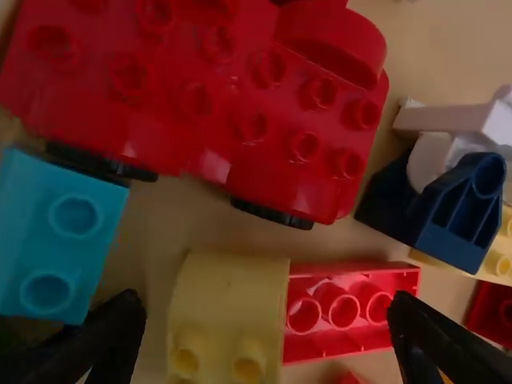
[request] From the camera's view, would pushing the yellow block located at column 226, row 310 on its left side make it slide toward the bright blue block located at column 61, row 214?
A: yes B: no
[reply] B
[request] Seen by the camera, which item is not farther left, the yellow block located at column 226, row 310 or the bright blue block located at column 61, row 214?
A: the bright blue block B: the yellow block
[reply] B
